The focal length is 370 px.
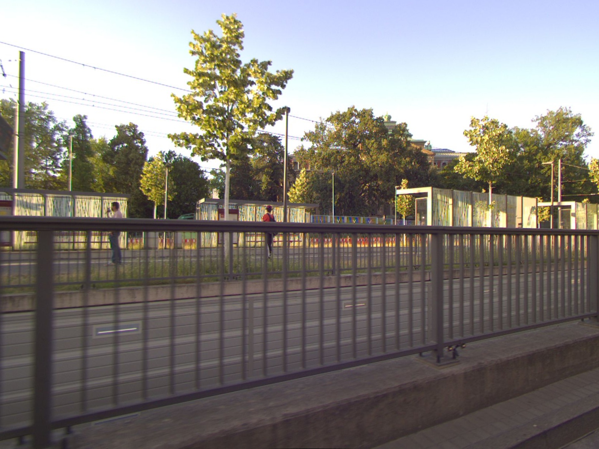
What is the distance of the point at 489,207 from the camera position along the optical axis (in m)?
13.7

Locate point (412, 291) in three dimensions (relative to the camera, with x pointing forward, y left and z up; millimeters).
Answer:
(9467, -2944, -1676)

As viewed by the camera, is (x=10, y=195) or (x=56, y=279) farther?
(x=10, y=195)

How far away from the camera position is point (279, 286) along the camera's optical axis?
25.4 ft

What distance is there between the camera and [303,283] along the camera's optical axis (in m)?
8.12

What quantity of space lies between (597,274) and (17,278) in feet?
30.5

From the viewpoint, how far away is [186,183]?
5716cm

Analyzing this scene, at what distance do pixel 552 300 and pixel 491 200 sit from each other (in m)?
11.3

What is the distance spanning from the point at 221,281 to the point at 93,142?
76092 mm

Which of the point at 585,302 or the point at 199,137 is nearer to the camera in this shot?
the point at 585,302

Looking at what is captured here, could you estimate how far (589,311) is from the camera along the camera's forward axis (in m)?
3.83

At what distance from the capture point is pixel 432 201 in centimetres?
1425

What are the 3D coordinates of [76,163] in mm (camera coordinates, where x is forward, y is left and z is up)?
(54636, 32264, 8484)

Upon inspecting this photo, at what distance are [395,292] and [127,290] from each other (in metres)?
6.04

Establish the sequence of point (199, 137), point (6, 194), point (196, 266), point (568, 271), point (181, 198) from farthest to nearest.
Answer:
point (181, 198), point (6, 194), point (199, 137), point (196, 266), point (568, 271)

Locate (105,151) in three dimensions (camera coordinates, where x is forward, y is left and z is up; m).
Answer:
(59.39, 30.62, 11.04)

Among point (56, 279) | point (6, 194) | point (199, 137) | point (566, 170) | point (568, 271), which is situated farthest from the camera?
point (566, 170)

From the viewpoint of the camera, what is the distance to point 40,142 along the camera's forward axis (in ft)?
206

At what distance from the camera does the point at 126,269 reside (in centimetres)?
689

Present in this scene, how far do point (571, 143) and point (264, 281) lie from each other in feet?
246

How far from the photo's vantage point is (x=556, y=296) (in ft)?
11.8

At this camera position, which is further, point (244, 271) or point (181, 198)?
point (181, 198)

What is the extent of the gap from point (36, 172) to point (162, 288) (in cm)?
6374
